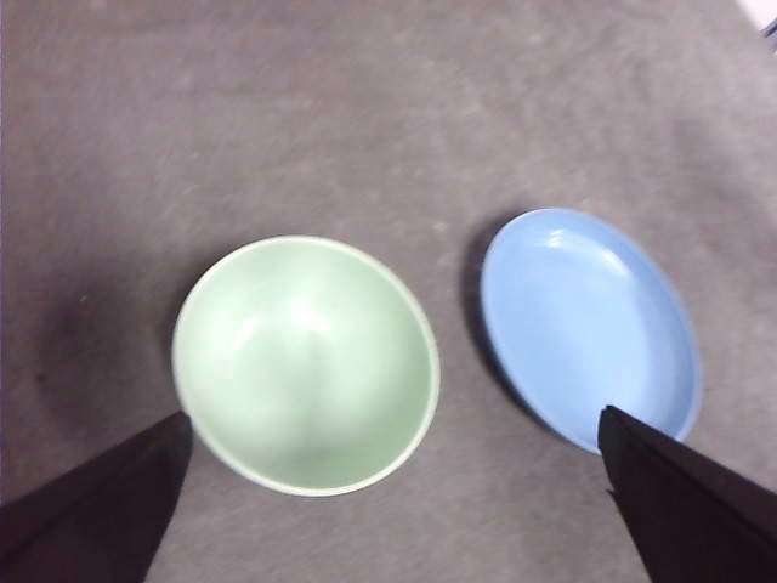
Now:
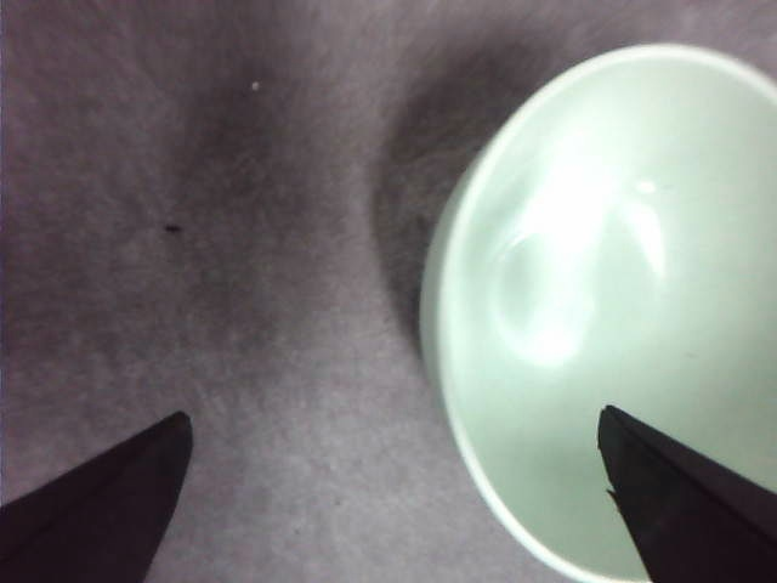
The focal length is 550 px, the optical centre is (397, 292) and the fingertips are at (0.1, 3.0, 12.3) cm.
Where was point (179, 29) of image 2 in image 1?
[37, 279]
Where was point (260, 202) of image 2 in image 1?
[91, 356]
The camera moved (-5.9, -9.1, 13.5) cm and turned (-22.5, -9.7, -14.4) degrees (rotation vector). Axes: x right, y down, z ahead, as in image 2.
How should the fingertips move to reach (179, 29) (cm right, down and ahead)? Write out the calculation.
In image 1: (37, 279)
Lens distortion: small
Without the rotation = (37, 279) rotated by (22.5, 9.7, 14.4) degrees = (166, -22)
Parallax in y = -22 - 29 = -51 px
Pixels from centre = -22 - 292 = -314 px
Depth = (focal length * move down - pixels from centre * move ahead) / parallax = (550 * (-9.1) - (-314) * 13.5) / (-51) = (-5005 - (-4239)) / (-51) = -766 / (-51) = 15.0 cm
Right of the camera = (x - centre x) * depth / focal length = (179 - 397) * 15.0 / 550 = -5.9 cm
Down from the camera = (y - centre y) * depth / focal length = (29 - 292) * 15.0 / 550 = -7.2 cm
Offset = (right, down, depth) - fingertips = (-5.9, -7.2, 15.0) - (0.1, 3.0, 12.3) = (-6.0, -10.2, 2.7) cm
Between the fingers? no
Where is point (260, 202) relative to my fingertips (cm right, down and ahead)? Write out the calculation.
In image 1: (91, 356)
Lens distortion: small
Without the rotation = (91, 356) rotated by (22.5, 9.7, 14.4) degrees = (211, 74)
Parallax in y = 74 - 202 = -128 px
Pixels from centre = 74 - 292 = -218 px
Depth = (focal length * move down - pixels from centre * move ahead) / parallax = (550 * (-9.1) - (-218) * 13.5) / (-128) = (-5005 - (-2943)) / (-128) = -2062 / (-128) = 16.1 cm
Right of the camera = (x - centre x) * depth / focal length = (260 - 397) * 16.1 / 550 = -4.0 cm
Down from the camera = (y - centre y) * depth / focal length = (202 - 292) * 16.1 / 550 = -2.6 cm
Offset = (right, down, depth) - fingertips = (-4.0, -2.6, 16.1) - (0.1, 3.0, 12.3) = (-4.1, -5.6, 3.8) cm
Between the fingers? no
